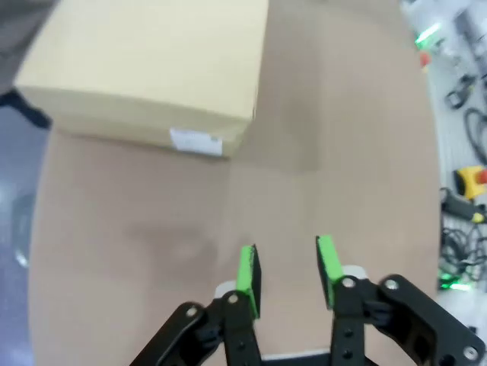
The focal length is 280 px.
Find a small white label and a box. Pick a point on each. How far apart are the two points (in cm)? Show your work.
Small white label: at (186, 140), depth ≈ 27.4 cm
Box: at (161, 72), depth ≈ 20.1 cm
Gap across the image ≈ 4.4 cm
Depth gap = 27.4 − 20.1 = 7.3 cm
Total distance = √(gap across the image² + depth gap²) = √(4.4² + 7.3²) = 8.5 cm
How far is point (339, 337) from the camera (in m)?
0.075
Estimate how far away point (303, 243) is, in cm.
33.2
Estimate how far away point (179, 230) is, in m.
0.307
